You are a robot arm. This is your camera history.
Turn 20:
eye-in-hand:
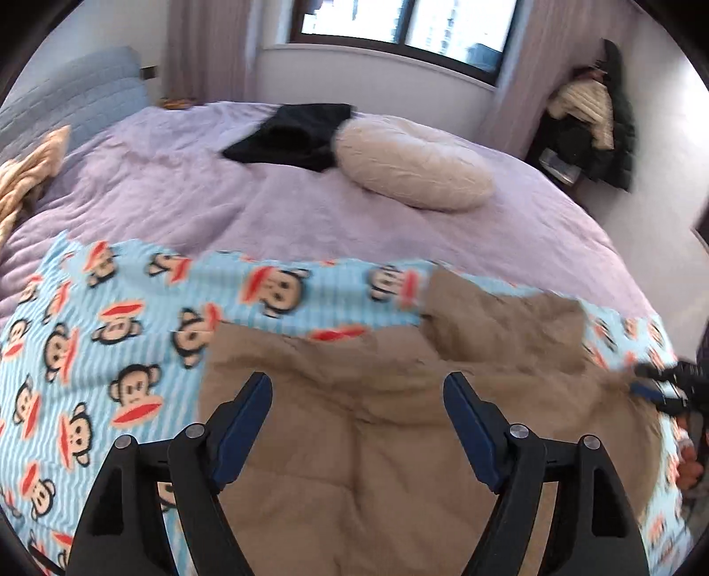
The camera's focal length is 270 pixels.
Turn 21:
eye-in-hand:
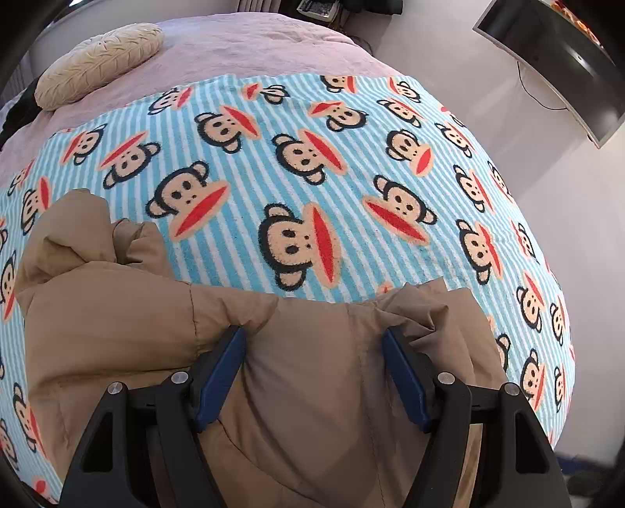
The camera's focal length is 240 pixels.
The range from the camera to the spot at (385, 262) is 8.7 inches.
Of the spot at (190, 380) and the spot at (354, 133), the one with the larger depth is the spot at (354, 133).
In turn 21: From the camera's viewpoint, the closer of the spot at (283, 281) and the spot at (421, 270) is the spot at (283, 281).
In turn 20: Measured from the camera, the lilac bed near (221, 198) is 17.0 inches away.
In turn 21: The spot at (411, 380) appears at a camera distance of 3.1 inches.
